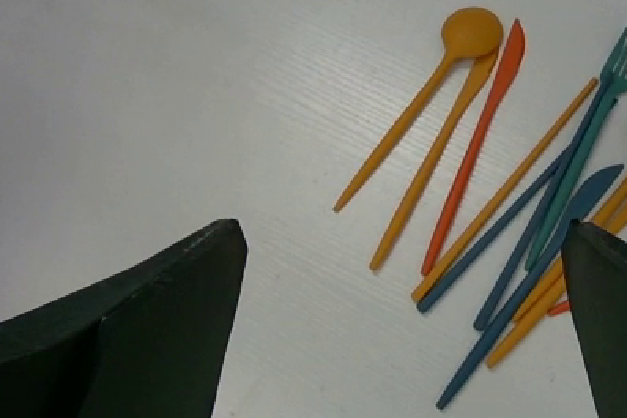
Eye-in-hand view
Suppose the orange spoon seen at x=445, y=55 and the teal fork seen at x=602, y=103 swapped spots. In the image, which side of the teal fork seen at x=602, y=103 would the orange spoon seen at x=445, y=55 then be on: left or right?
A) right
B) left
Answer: A
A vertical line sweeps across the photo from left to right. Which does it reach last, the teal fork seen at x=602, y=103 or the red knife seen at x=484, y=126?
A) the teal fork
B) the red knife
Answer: A
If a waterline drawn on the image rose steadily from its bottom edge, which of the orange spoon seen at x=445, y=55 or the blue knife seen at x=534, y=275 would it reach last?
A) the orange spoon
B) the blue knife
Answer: A
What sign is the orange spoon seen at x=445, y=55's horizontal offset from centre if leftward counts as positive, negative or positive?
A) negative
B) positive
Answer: A
